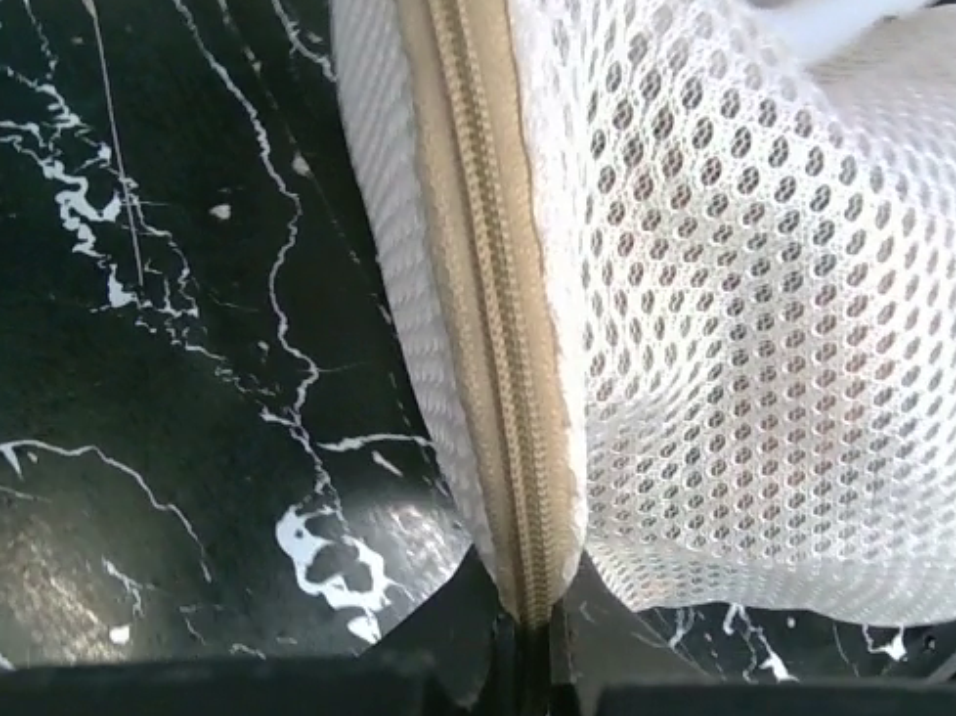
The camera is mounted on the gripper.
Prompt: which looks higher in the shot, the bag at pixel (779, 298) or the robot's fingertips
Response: The bag at pixel (779, 298)

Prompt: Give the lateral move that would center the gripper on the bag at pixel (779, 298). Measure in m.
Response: Right: 0.040 metres

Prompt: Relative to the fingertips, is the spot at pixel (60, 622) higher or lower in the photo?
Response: Lower

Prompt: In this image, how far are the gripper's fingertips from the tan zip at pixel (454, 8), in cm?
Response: 9.4 centimetres

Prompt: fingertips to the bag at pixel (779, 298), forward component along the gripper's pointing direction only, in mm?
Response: 18 millimetres

